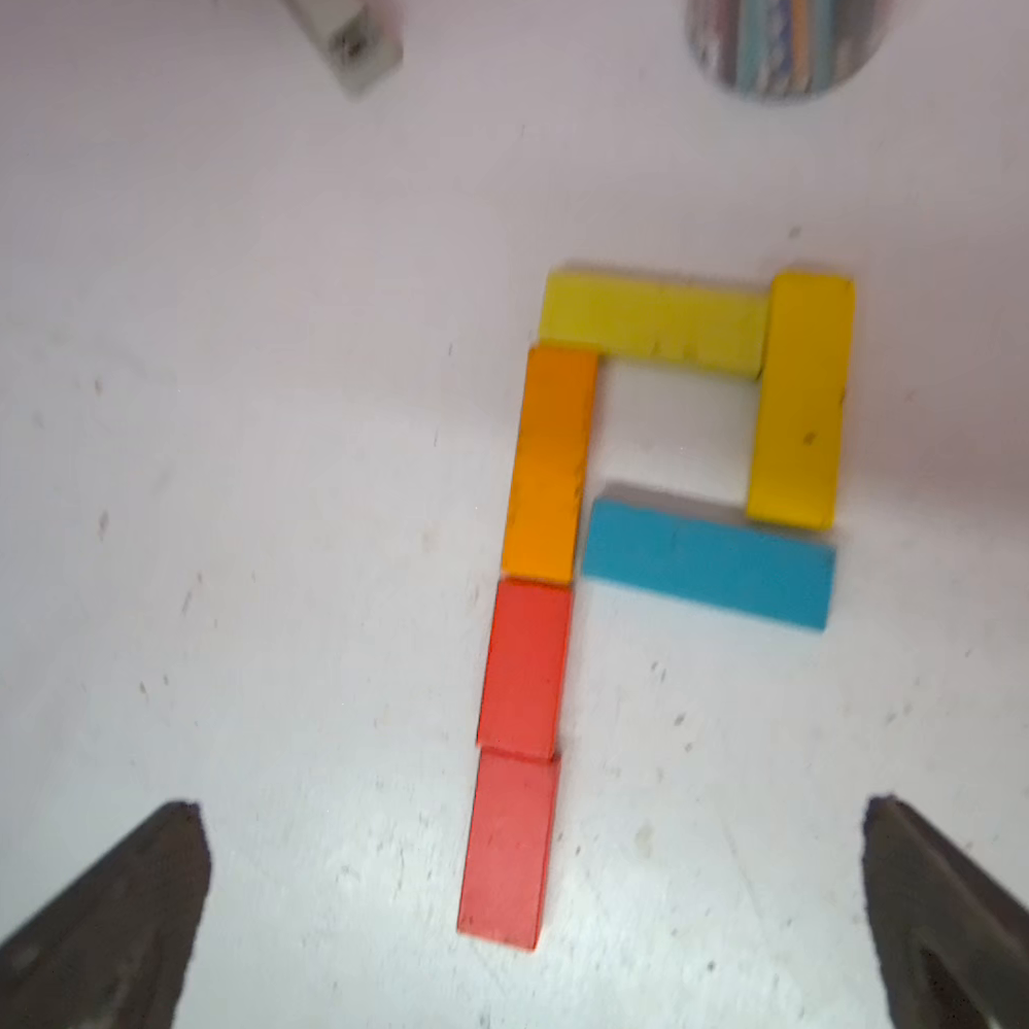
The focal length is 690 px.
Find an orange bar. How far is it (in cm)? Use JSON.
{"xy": [552, 466], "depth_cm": 27.7}
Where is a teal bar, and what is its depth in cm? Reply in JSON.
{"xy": [707, 568], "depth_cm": 26.1}
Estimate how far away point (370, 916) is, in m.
0.271
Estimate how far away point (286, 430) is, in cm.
31.2
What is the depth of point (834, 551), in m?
0.254
